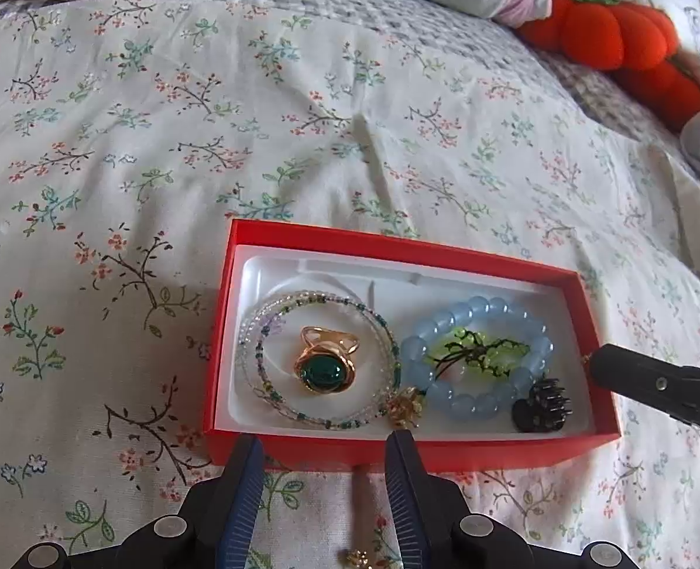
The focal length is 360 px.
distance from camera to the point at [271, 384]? 16.2 cm.
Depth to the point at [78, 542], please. 12.8 cm.
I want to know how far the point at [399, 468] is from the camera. 9.4 cm.
